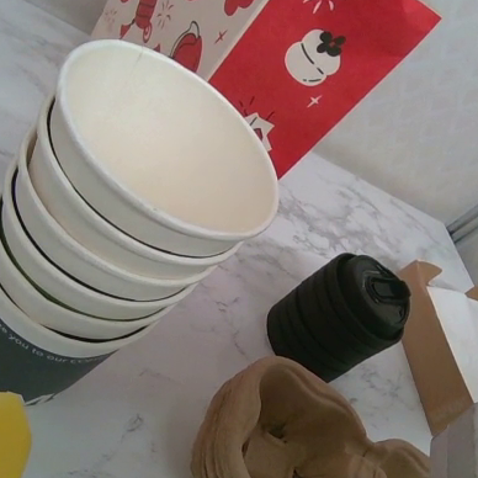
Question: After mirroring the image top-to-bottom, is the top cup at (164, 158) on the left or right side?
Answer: left

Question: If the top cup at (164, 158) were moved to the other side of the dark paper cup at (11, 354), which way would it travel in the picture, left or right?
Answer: left

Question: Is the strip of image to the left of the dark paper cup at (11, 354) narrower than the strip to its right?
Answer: yes

